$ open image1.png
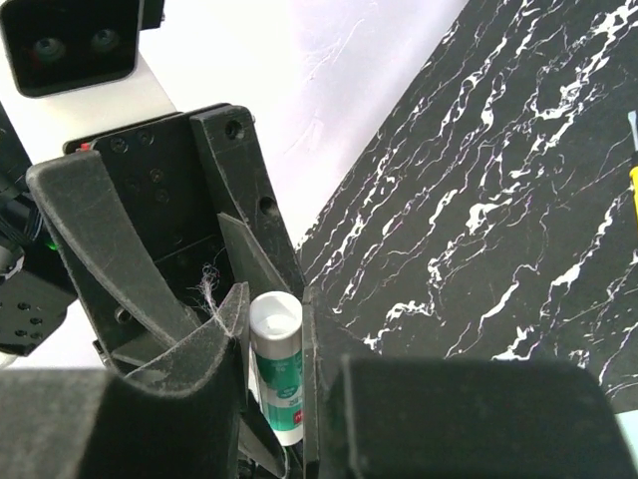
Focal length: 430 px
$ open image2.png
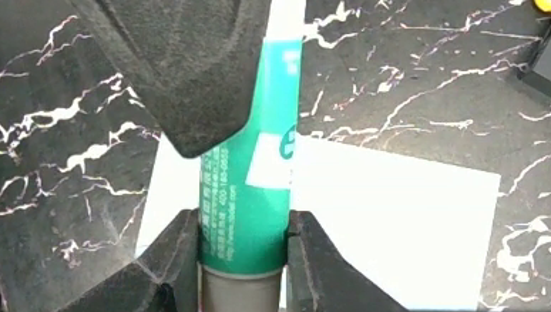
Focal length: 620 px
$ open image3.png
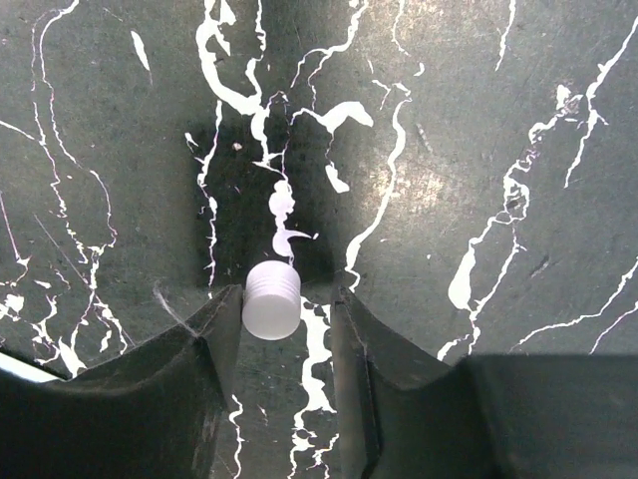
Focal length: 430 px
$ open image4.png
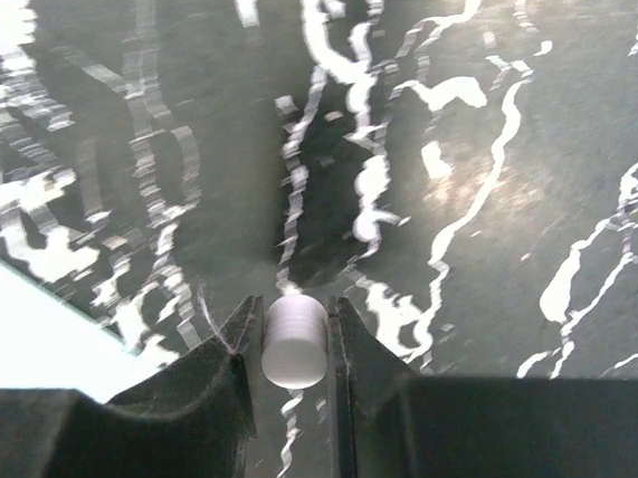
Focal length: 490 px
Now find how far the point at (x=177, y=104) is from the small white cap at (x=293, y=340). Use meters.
0.08 m

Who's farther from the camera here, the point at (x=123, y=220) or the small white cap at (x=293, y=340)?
the point at (x=123, y=220)

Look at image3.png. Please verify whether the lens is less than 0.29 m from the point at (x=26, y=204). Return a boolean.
true

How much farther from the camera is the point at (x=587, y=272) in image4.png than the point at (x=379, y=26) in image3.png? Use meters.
0.04 m

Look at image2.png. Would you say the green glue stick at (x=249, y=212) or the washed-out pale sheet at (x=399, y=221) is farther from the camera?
the washed-out pale sheet

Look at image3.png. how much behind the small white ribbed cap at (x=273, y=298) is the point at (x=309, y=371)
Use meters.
0.04 m

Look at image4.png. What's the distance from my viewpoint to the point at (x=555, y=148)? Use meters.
0.14 m

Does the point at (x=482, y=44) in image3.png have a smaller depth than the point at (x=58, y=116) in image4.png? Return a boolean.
true

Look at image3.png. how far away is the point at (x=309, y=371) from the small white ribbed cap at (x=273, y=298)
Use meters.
0.06 m

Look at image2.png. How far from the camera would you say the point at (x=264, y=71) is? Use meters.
0.11 m

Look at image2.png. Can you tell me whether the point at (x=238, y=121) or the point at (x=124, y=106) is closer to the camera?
the point at (x=238, y=121)

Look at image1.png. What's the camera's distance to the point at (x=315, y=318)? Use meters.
0.11 m

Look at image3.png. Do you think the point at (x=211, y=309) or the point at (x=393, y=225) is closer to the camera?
the point at (x=211, y=309)

